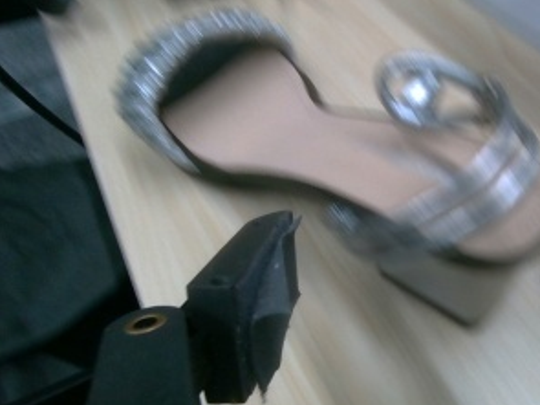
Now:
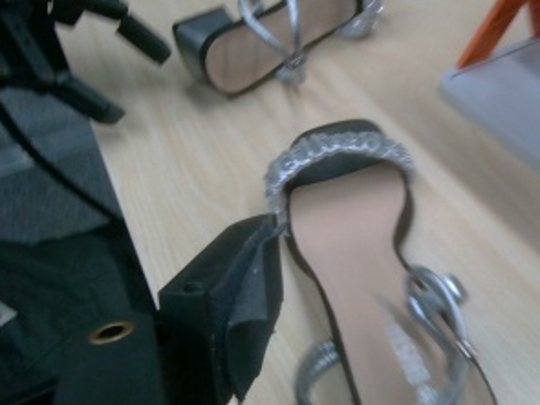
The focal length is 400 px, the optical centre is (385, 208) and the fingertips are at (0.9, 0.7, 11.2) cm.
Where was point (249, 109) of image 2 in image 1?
[230, 3]
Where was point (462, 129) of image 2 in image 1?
[481, 27]
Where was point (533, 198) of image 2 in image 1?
out of view
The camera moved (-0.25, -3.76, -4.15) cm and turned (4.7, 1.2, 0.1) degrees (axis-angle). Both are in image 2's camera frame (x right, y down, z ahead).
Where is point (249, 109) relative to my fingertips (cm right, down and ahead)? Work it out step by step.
In image 1: (230, 3)
Lens distortion: small
Corrected for the turn = (230, 3) rotated by (-4.7, -1.2, -0.1) degrees = (226, 42)
Shift in y = 42 - 109 = -67 px
Pixels from centre = 42 - 208 = -166 px
Depth = (focal length × move down - pixels from centre × move ahead) / shift = (400 × (-3.76) - (-166) × (-4.15)) / (-67) = (-1504 - 688.9) / (-67) = -2192.9 / (-67) = 32.7 cm
Right of the camera = (x - centre x) × depth / focal length = (249 - 385) × 32.7 / 400 = -11.1 cm
Down from the camera = (y - centre y) × depth / focal length = (109 - 208) × 32.7 / 400 = -8.1 cm
From the fingertips = (right, down, depth) - fingertips = (-11.1, -8.1, 32.7) - (0.9, 0.7, 11.2) = (-12.0, -8.8, 21.5) cm
Is that point where the fingertips would close? no
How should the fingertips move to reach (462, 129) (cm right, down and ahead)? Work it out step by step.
In image 1: (481, 27)
Lens distortion: small
Corrected for the turn = (481, 27) rotated by (-4.7, -1.2, -0.1) degrees = (469, 66)
Shift in y = 66 - 129 = -63 px
Pixels from centre = 66 - 208 = -142 px
Depth = (focal length × move down - pixels from centre × move ahead) / shift = (400 × (-3.76) - (-142) × (-4.15)) / (-63) = (-1504 - 589.3) / (-63) = -2093.3 / (-63) = 33.2 cm
Right of the camera = (x - centre x) × depth / focal length = (462 - 385) × 33.2 / 400 = 6.4 cm
Down from the camera = (y - centre y) × depth / focal length = (129 - 208) × 33.2 / 400 = -6.6 cm
From the fingertips = (right, down, depth) - fingertips = (6.4, -6.6, 33.2) - (0.9, 0.7, 11.2) = (5.5, -7.3, 22.0) cm
Is that point where the fingertips would close? no
